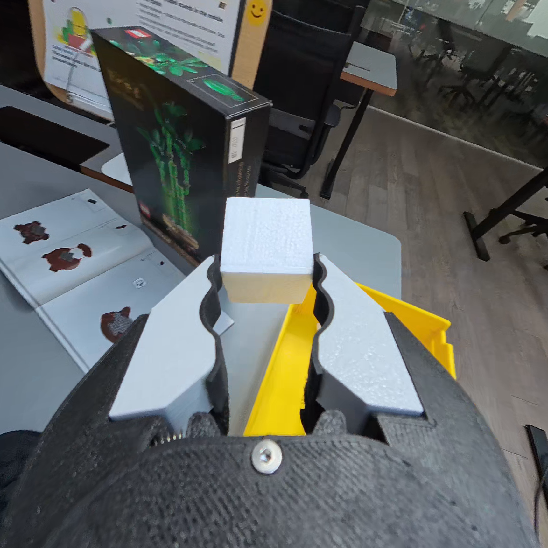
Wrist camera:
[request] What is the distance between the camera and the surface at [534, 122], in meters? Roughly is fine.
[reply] 3.3 m
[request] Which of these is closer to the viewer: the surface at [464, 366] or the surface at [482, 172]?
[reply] the surface at [464, 366]
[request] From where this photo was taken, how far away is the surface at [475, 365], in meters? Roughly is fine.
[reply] 1.4 m
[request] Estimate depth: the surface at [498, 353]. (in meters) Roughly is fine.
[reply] 1.4 m
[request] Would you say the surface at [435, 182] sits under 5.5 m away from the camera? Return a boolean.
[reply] true
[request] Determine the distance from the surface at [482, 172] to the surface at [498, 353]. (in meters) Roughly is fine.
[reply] 2.5 m
